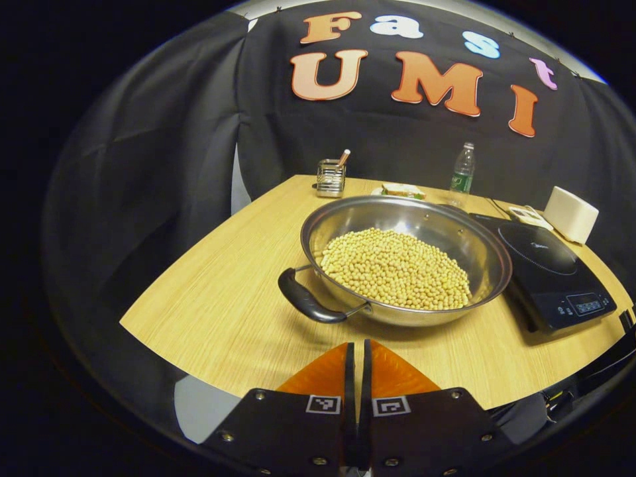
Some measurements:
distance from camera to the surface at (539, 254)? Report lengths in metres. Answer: 0.220 metres
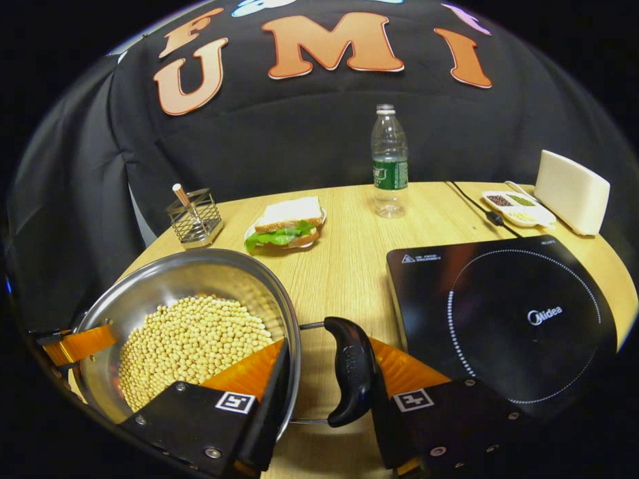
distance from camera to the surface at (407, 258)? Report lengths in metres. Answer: 0.225 metres
